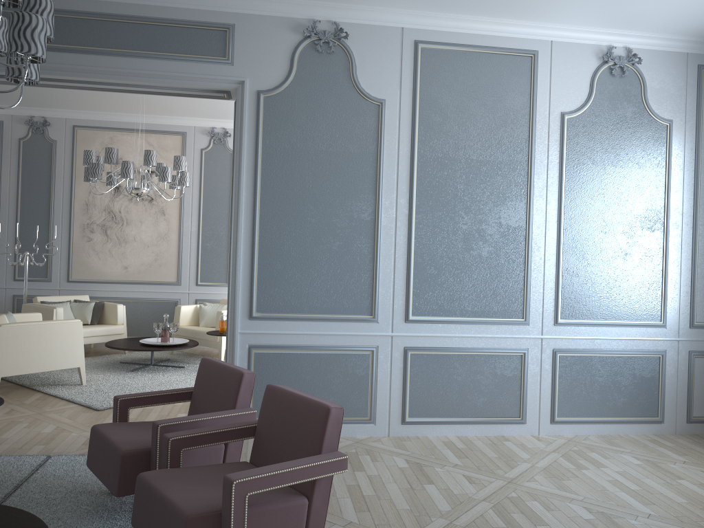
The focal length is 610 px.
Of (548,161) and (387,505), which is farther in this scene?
(548,161)

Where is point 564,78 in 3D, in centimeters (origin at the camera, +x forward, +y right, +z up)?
(412, 144, 119)

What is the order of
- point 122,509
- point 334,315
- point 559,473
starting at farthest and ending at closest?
point 334,315, point 559,473, point 122,509

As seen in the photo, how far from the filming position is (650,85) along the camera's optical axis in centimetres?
421

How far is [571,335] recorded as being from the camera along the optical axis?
4131 mm

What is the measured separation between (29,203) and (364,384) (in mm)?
5150

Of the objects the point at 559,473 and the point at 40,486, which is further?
the point at 559,473

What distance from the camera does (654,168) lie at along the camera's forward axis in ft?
13.8

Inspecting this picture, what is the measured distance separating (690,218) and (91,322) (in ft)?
18.9

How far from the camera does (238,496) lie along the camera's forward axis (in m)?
1.87

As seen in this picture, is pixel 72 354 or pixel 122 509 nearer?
pixel 122 509

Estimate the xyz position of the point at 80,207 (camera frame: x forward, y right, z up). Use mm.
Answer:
(7147, -3188, 532)

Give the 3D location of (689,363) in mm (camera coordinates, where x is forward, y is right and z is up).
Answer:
(4245, 2353, -766)

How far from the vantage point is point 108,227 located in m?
7.19

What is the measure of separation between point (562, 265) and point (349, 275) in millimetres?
1449

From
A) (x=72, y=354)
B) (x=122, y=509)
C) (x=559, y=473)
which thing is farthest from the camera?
(x=72, y=354)

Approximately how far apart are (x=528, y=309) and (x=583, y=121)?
133cm

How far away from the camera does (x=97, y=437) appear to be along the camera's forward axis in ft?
8.70

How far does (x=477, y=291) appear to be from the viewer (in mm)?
4037

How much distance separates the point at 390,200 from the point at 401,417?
1414mm

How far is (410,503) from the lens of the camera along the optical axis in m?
2.88

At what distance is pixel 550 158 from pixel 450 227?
2.75 feet

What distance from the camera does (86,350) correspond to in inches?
270
